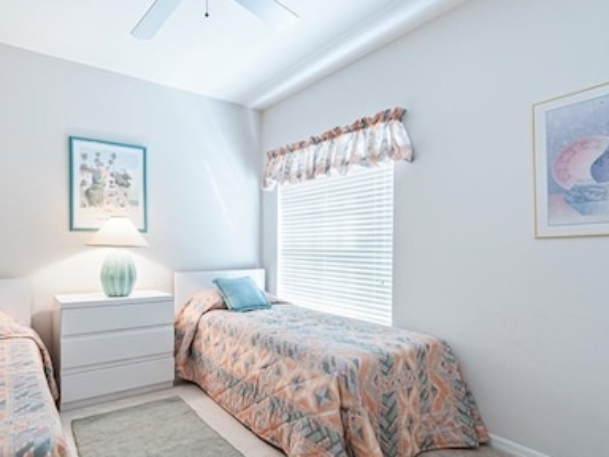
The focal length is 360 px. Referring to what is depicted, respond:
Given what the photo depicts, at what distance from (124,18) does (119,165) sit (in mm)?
1072

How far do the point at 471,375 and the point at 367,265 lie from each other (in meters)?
1.00

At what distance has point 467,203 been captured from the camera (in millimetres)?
2446

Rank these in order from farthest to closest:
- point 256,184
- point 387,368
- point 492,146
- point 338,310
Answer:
1. point 256,184
2. point 338,310
3. point 492,146
4. point 387,368

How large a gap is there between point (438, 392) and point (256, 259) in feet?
7.06

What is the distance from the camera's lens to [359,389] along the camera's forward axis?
1789 millimetres

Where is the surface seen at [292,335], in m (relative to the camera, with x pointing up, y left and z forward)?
(-0.67, 0.10, 2.20)

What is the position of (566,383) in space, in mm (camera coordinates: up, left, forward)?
(-779, -1228, 2034)

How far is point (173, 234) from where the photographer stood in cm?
313

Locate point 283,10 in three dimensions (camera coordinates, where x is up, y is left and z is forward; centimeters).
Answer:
(111, 15, 200)

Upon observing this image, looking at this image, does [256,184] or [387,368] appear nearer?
[387,368]

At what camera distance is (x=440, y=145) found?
102 inches

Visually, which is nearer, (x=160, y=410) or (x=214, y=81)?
(x=160, y=410)

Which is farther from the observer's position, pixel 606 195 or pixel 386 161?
pixel 386 161

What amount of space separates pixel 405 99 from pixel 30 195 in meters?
2.78

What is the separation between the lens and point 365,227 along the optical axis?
301 cm

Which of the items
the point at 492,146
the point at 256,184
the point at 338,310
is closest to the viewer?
the point at 492,146

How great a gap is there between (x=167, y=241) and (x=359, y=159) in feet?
5.71

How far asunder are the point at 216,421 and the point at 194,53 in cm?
264

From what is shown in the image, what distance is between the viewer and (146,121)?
3028 millimetres

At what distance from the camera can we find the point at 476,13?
8.17 feet

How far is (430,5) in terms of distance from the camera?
2.54 meters

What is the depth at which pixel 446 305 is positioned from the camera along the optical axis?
2477mm
